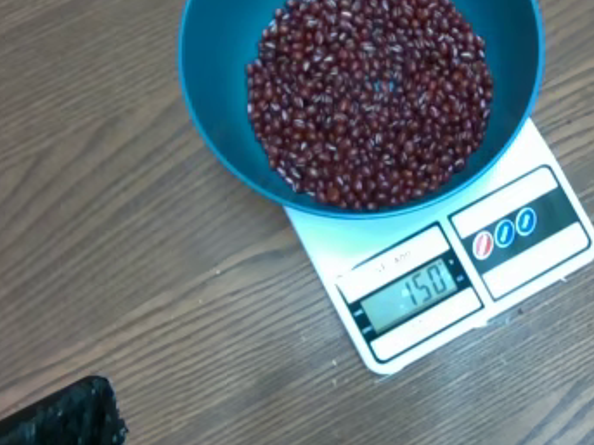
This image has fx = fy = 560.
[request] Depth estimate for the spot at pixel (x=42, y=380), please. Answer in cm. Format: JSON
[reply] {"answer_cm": 35.6}
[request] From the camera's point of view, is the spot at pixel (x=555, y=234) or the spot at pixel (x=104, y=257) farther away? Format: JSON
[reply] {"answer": "spot at pixel (x=104, y=257)"}
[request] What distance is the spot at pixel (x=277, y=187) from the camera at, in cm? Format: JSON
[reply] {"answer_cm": 28.1}
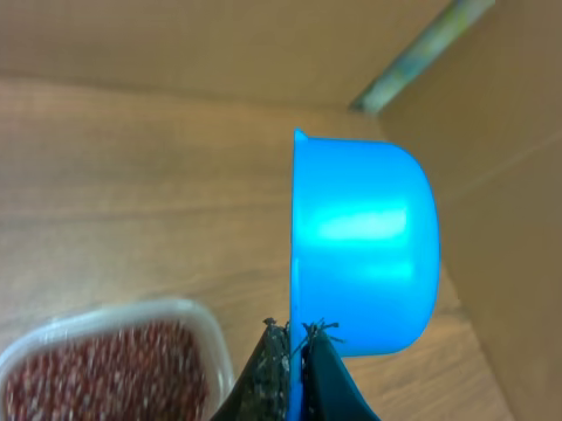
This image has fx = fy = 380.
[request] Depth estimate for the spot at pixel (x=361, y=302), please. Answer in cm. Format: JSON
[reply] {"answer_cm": 10.0}
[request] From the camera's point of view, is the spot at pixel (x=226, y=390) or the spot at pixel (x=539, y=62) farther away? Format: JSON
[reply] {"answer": "spot at pixel (x=539, y=62)"}
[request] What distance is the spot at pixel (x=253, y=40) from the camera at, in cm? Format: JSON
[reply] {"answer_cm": 46.5}
